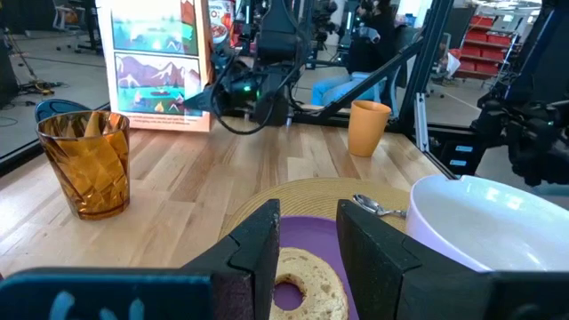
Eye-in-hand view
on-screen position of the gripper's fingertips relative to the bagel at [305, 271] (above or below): above
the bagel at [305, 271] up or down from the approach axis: down
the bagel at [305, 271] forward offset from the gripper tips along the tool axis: 12.8 centimetres
